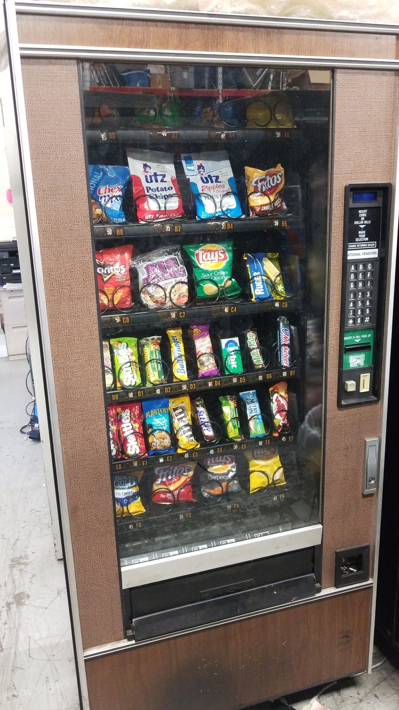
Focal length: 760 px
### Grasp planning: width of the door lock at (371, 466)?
0.04 m

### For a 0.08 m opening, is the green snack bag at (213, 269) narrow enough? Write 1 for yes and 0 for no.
0

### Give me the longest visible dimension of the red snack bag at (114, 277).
0.16 m

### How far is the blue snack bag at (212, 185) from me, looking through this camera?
2.02 m

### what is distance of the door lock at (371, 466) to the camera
1.98 m

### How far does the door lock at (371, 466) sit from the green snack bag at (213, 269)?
0.67 m

